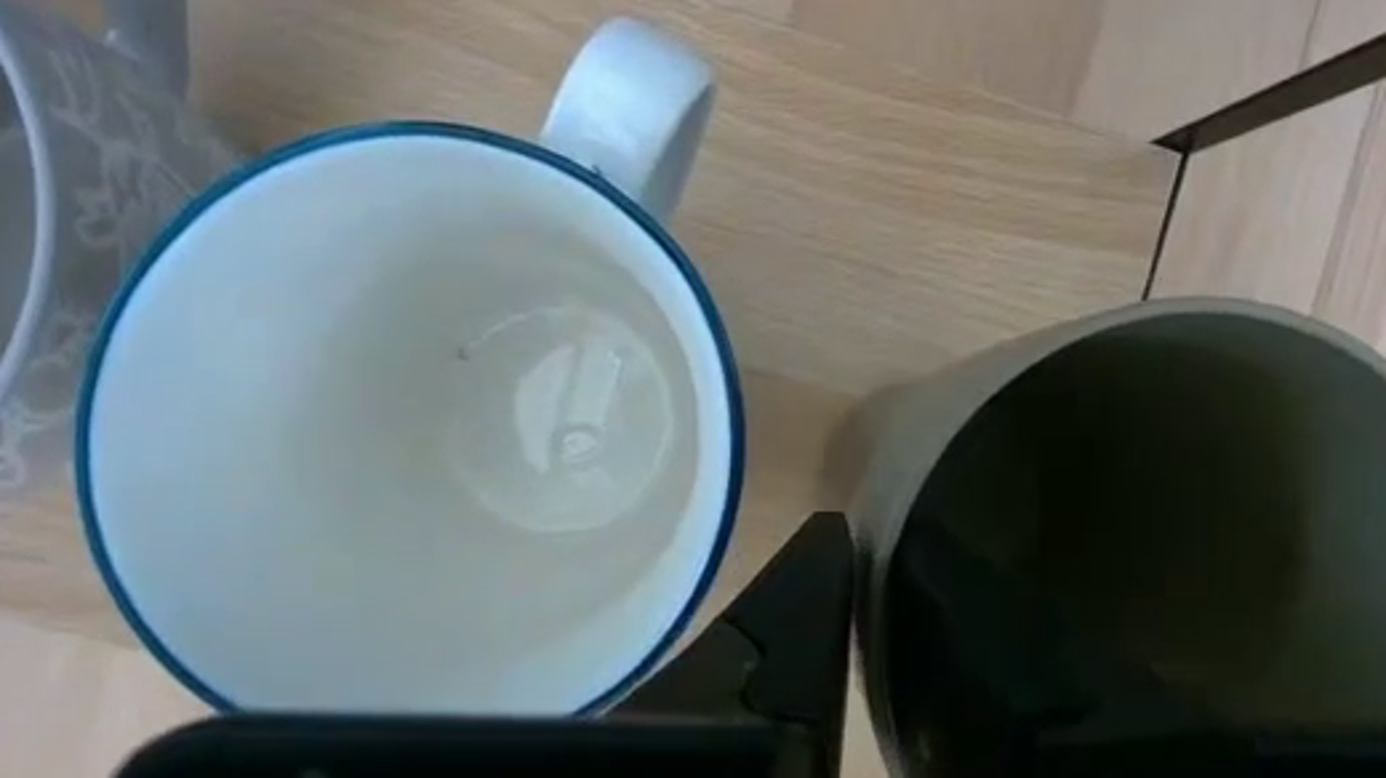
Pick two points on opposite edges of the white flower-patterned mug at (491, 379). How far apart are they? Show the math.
Actual size ≈ 8.0 cm
Opposite edges: (78, 419), (731, 356)
Size in pixels = √((731 − 78)² + (419 − 356)²) = 656 px
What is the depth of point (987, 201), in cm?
22.9
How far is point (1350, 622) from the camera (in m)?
0.120
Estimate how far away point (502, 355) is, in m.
0.194
